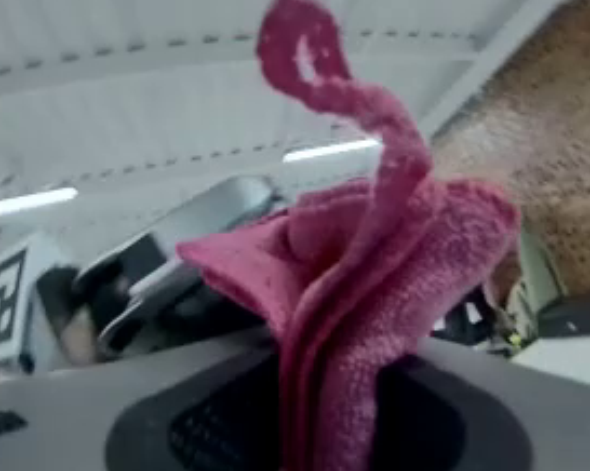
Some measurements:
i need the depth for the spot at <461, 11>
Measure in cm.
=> 209.7
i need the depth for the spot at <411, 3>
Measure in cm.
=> 195.6
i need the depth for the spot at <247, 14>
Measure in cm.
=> 181.7
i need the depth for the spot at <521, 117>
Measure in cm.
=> 225.6
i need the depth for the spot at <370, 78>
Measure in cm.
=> 276.4
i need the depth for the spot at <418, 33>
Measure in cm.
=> 231.1
